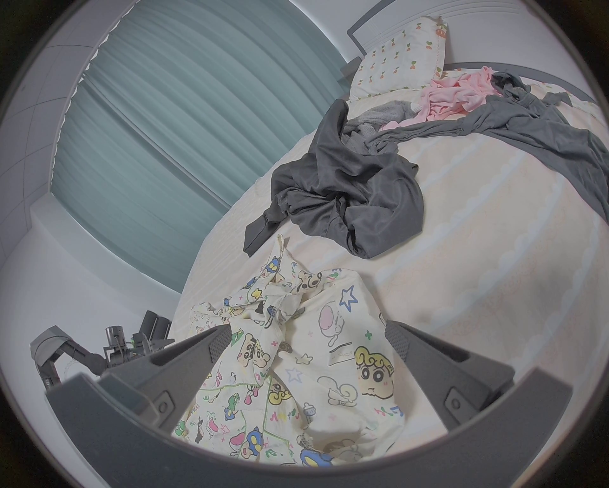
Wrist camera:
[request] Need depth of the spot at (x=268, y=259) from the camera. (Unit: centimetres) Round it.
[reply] approximately 35 centimetres
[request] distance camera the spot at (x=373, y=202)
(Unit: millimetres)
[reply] approximately 220 millimetres
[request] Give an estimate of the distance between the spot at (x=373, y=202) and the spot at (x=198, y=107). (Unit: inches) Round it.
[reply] approximately 62 inches
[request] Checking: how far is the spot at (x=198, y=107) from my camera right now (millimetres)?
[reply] approximately 926 millimetres
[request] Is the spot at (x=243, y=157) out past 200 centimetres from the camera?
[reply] no
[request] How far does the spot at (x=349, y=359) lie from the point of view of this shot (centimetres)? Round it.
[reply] approximately 13 centimetres
